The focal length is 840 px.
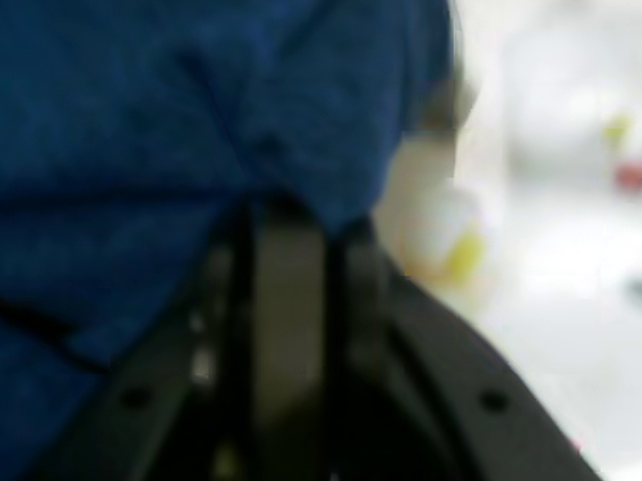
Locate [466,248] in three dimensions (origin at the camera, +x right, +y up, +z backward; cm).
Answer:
(2.4, -0.2, -13.9)

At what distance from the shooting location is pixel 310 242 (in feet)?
0.33

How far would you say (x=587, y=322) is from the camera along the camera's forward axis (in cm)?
14.0

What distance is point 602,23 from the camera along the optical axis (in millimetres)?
125

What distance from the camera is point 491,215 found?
0.450 feet

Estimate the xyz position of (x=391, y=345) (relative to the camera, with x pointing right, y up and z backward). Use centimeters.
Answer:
(0.8, -1.2, -9.1)

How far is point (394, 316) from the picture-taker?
0.10 meters

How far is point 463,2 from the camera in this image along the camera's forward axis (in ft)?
0.41

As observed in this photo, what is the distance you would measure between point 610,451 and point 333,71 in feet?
0.26

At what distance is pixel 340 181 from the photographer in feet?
0.38

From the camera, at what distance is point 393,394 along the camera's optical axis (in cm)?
8.4

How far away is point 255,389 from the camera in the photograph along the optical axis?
91mm

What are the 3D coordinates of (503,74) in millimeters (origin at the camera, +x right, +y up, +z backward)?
(27, 24, -129)
